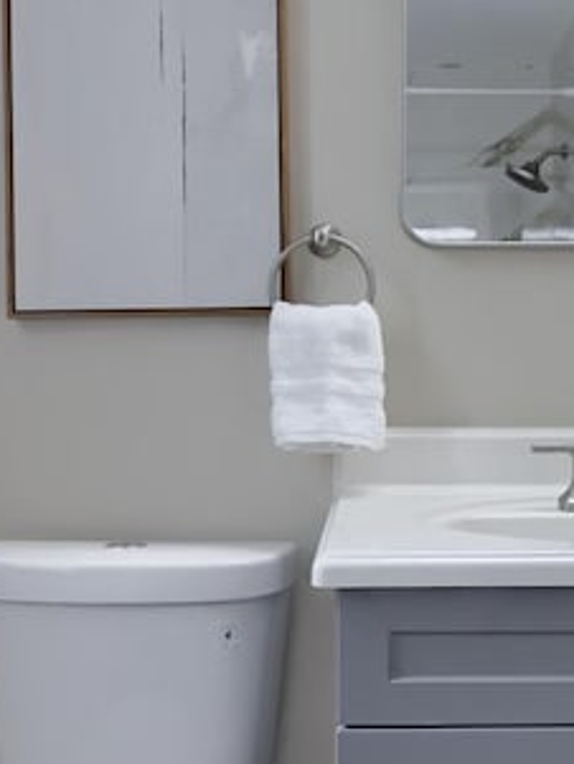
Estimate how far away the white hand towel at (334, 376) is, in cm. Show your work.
Edges: (328, 304), (327, 451)
True size ≈ 18.0 cm
Size in the image = sqrt((328 - 327)^2 + (451 - 304)^2) = 147 px
Focal length ≈ 1410 px
Depth = focal length * true size / size in the image = 1410 * 18.0 / 147 = 172.7 cm
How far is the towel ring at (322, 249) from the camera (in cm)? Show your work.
Edges: (268, 281), (376, 282)
True size ≈ 14.1 cm
Size in the image = sqrt((376 - 268)^2 + (282 - 281)^2) = 108 px
Depth = focal length * true size / size in the image = 1410 * 14.1 / 108 = 184.1 cm
